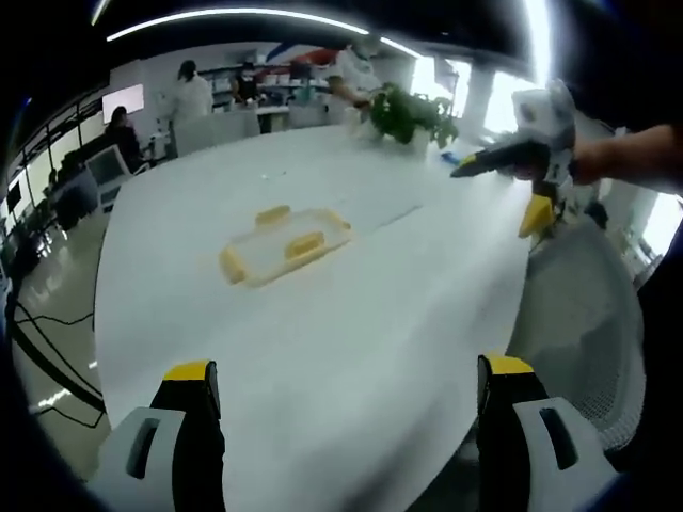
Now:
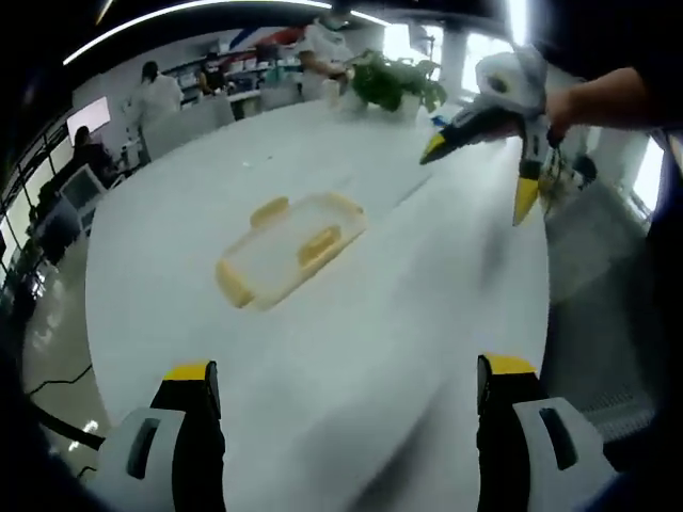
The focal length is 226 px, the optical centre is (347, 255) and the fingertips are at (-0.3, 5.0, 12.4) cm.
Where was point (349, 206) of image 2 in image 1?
[340, 220]
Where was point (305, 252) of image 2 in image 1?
[291, 249]
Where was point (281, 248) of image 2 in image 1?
[276, 243]
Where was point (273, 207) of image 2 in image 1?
[276, 212]
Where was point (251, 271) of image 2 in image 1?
[248, 258]
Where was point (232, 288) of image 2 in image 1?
[229, 269]
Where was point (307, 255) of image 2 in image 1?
[293, 252]
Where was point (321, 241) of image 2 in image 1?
[306, 242]
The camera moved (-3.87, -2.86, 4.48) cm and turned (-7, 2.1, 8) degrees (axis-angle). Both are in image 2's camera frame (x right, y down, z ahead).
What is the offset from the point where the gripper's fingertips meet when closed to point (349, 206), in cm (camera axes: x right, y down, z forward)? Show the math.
Same point in image 1: (340, 220)
Lens distortion: small
Corrected for the turn = (340, 220) rotated by (7, -2.1, -8) degrees = (325, 193)
Shift in x = 325 - 349 = -24 px
Pixels from centre = 325 - 347 = -22 px
Depth = (focal length · move right - pixels from centre · move ahead) / shift = (226 · (-3.87) - (-22) · 4.48) / (-24) = (-874.62 - (-98.56)) / (-24) = -776.06 / (-24) = 32.3 cm
Right of the camera = (x - centre x) · depth / focal length = (349 - 347) · 32.3 / 226 = 0.3 cm
Down from the camera = (y - centre y) · depth / focal length = (206 - 255) · 32.3 / 226 = -7.0 cm
From the fingertips = (right, down, depth) - fingertips = (0.3, -7.0, 32.3) - (-0.3, 5.0, 12.4) = (0.6, -12.0, 19.9) cm
Between the fingers? no
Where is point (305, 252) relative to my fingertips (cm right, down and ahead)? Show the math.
Same point in image 1: (291, 249)
Lens distortion: small
Corrected for the turn = (291, 249) rotated by (7, -2.1, -8) degrees = (279, 230)
Shift in x = 279 - 305 = -26 px
Pixels from centre = 279 - 347 = -68 px
Depth = (focal length · move right - pixels from centre · move ahead) / shift = (226 · (-3.87) - (-68) · 4.48) / (-26) = (-874.62 - (-304.64)) / (-26) = -569.98 / (-26) = 21.9 cm
Right of the camera = (x - centre x) · depth / focal length = (305 - 347) · 21.9 / 226 = -4.1 cm
Down from the camera = (y - centre y) · depth / focal length = (252 - 255) · 21.9 / 226 = -0.3 cm
From the fingertips = (right, down, depth) - fingertips = (-4.1, -0.3, 21.9) - (-0.3, 5.0, 12.4) = (-3.8, -5.3, 9.5) cm
Between the fingers? no
